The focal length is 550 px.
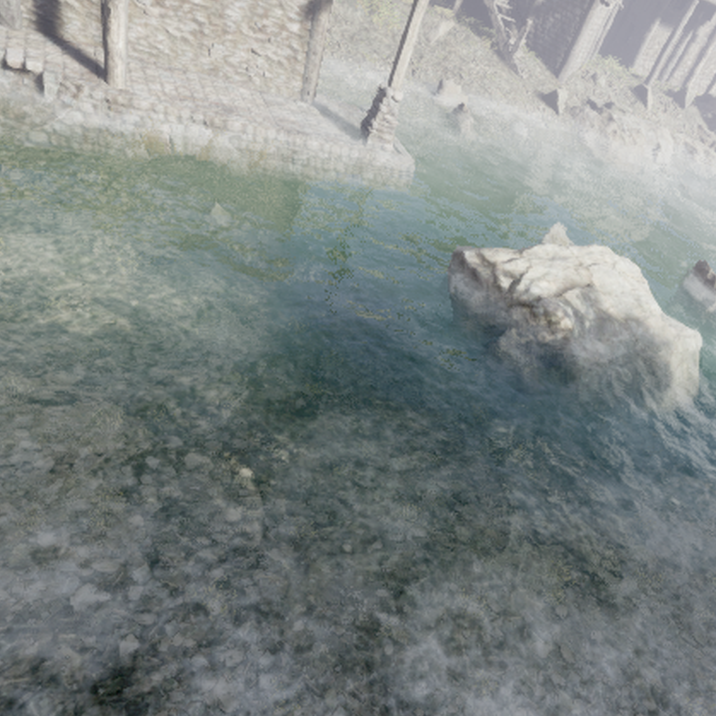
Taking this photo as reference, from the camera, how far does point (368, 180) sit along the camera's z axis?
16146mm

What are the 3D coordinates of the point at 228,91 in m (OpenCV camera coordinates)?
(-3.29, -6.99, 15.50)

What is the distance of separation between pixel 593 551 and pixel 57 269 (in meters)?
10.2

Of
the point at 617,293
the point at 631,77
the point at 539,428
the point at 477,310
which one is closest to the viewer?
the point at 539,428

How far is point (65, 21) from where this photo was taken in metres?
14.3

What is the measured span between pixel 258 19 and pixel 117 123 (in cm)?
503

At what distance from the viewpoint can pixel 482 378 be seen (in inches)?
438

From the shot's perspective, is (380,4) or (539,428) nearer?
(539,428)

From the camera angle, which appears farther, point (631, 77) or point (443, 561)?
point (631, 77)

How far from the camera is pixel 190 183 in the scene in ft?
44.5

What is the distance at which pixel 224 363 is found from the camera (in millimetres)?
9562

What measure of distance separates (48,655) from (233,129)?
39.2ft

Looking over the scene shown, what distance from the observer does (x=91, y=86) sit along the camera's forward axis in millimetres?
12764

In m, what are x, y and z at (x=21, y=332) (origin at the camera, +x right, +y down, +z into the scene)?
(-5.00, -0.34, 8.99)

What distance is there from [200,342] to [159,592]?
14.9 feet

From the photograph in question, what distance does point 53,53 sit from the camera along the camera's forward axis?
1359 cm

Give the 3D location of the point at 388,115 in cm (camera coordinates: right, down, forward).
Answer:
(98, -669, 1569)

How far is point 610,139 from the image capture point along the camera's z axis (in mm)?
23844

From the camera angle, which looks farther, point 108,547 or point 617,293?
point 617,293

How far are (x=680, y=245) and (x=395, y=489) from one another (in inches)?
721

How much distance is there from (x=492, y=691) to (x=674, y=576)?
412 cm

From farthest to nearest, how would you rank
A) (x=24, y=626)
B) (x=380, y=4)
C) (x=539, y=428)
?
(x=380, y=4), (x=539, y=428), (x=24, y=626)

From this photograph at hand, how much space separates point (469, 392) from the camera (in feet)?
34.9
